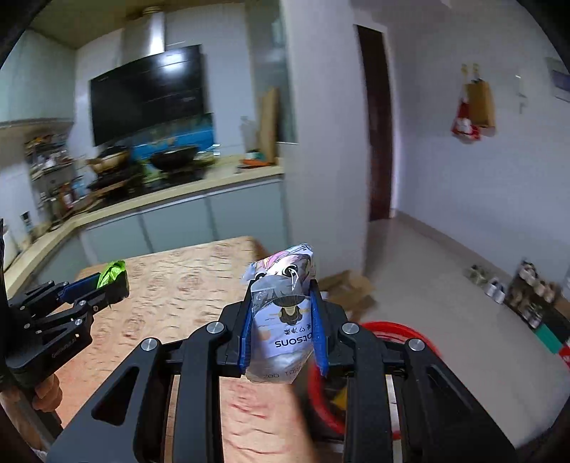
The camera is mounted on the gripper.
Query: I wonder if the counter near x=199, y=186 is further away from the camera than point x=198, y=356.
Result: Yes
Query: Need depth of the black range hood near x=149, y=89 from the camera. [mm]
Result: 980mm
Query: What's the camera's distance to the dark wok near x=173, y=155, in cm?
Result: 98.7cm
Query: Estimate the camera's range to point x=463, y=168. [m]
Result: 1.233m
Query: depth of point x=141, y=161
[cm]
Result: 125.8cm
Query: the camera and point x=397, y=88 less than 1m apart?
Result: No
